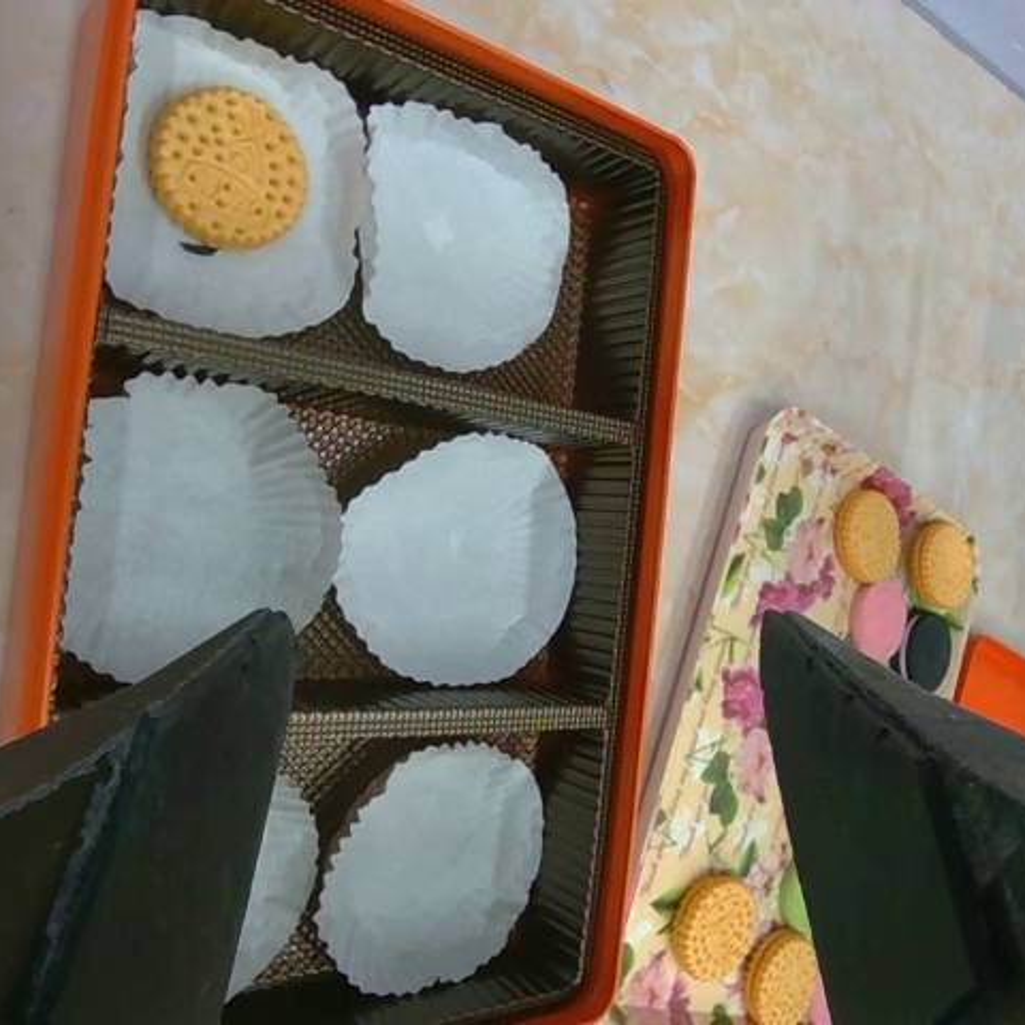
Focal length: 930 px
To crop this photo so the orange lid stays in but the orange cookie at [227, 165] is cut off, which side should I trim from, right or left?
Left
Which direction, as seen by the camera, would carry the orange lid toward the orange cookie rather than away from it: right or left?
Left
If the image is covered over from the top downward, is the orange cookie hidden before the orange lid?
Yes
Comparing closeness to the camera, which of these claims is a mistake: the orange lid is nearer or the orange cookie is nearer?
The orange lid is nearer
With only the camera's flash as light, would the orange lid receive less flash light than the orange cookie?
Yes
